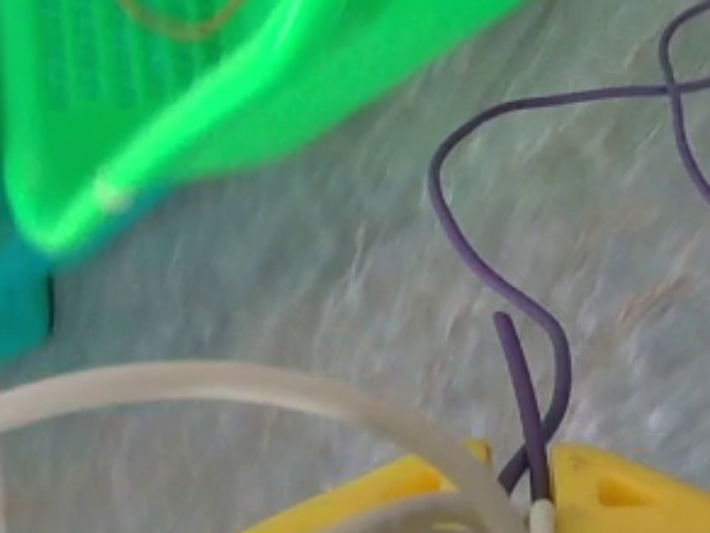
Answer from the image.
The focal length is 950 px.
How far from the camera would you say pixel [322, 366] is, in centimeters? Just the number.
38.4
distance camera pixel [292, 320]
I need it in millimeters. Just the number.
402
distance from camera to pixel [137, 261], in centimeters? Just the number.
54.5
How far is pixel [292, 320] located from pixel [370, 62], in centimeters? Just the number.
16.0
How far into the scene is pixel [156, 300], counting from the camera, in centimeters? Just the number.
52.3
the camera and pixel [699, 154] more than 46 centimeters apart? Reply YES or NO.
NO
